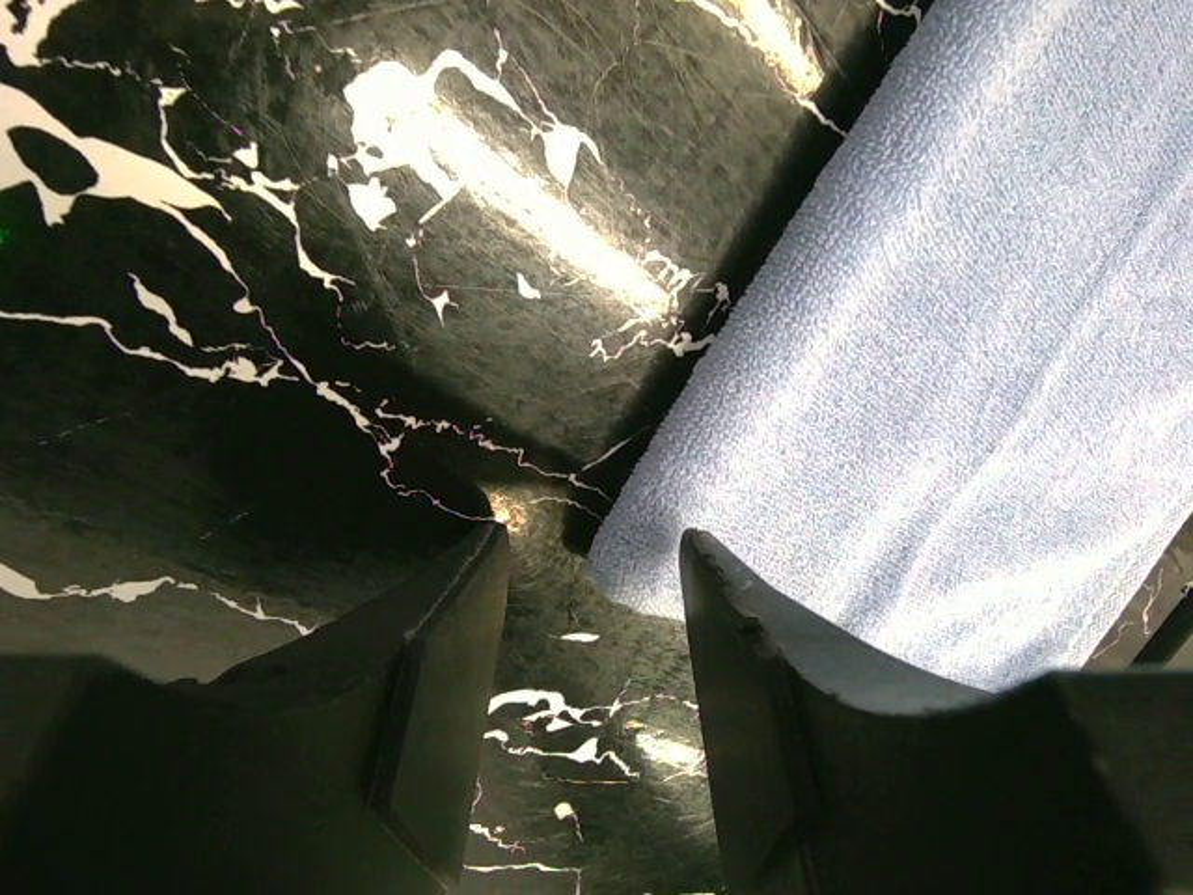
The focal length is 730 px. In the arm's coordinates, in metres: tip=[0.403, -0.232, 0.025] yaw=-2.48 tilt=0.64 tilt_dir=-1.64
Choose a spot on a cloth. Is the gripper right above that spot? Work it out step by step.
Cloth: pixel (929, 427)
Where the gripper would land: (566, 522)
Gap right in the image ≈ 0.096 m
Gap up in the image ≈ 0.011 m
Image right, in the arm's axes = (cos(yaw), sin(yaw)) = (cos(-2.48), sin(-2.48)) = (-0.789, -0.614)
Image up, in the arm's axes = (-sin(yaw), cos(yaw)) = (0.614, -0.789)
Move = gap right × image right + gap up × image up = 0.096 × (-0.789, -0.614) + 0.011 × (0.614, -0.789) = (-0.069, -0.068) m
Goal = tip + move = (0.403, -0.232) + (-0.069, -0.068) = (0.334, -0.300) m
Distance to move = √((-0.069)² + (-0.068)²) = 0.097 m
Lined up (within 0.02 m)? 0.097 ≥ 0.02, so no
